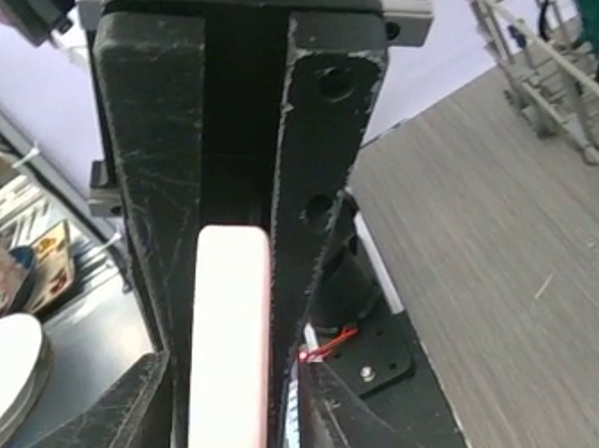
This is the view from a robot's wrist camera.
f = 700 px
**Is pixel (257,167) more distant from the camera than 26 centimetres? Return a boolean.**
false

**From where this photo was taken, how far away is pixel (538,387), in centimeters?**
approximately 47.4 centimetres

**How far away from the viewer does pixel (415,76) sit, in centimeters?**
approximately 84.8 centimetres

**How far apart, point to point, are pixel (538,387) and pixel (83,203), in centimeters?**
approximately 56.8 centimetres

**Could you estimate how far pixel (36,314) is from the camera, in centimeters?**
approximately 94.1 centimetres

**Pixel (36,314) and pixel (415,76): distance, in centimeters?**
approximately 58.6 centimetres

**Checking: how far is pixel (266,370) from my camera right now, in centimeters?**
approximately 11.1 centimetres

